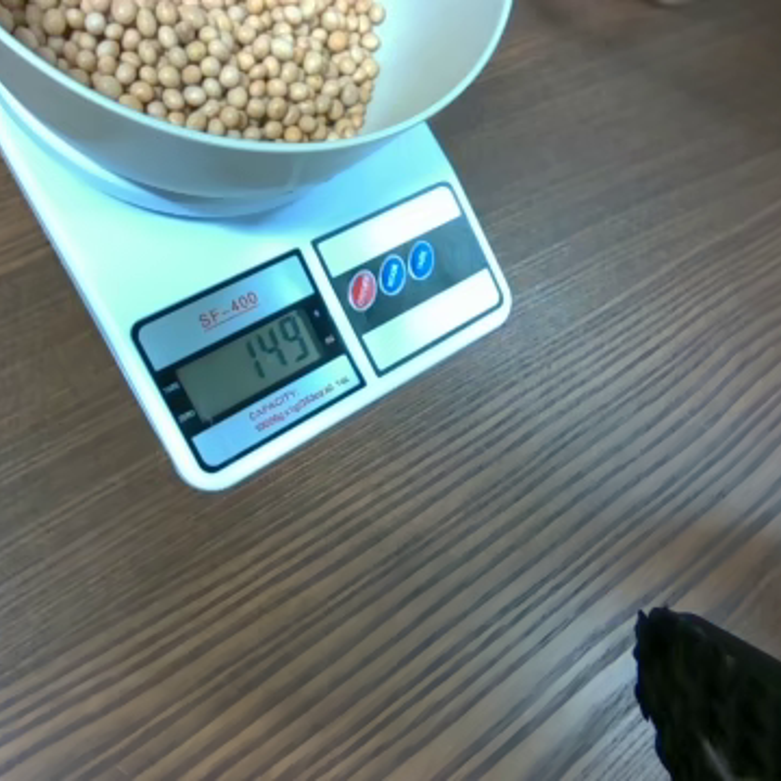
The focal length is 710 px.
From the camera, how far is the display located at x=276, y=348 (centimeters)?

It's 24.7 cm away.

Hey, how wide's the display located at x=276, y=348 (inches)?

It's about 0.8 in across.

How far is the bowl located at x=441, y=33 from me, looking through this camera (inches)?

It's 8.8 in away.

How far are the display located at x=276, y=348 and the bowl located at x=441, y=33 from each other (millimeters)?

approx 115 mm

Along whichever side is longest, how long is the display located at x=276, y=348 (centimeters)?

Roughly 5.0 cm at its longest.

